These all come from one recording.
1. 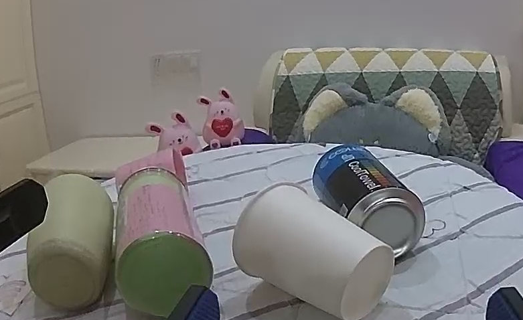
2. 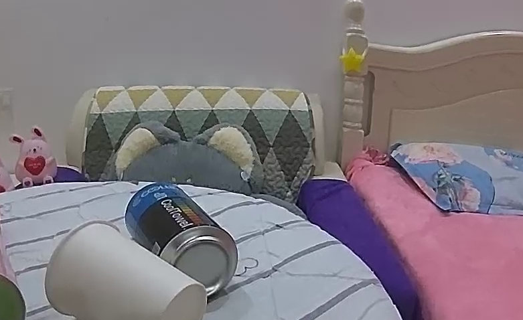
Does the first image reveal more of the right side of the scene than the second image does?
No.
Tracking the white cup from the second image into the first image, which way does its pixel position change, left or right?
Right.
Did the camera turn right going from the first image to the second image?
Yes.
